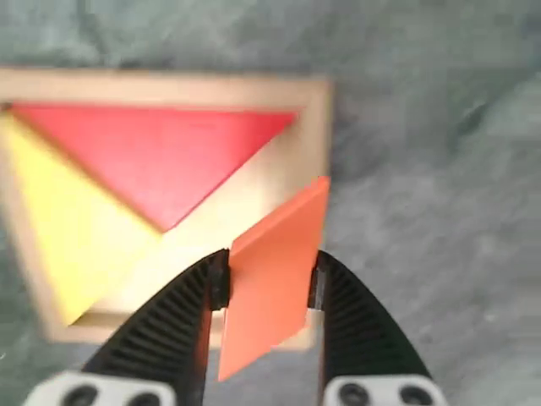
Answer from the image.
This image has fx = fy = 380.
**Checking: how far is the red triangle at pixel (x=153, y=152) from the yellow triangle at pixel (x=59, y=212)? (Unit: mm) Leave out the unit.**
47

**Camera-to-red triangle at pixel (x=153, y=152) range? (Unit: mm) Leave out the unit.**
137

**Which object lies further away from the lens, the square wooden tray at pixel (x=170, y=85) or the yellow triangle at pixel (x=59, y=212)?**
yellow triangle

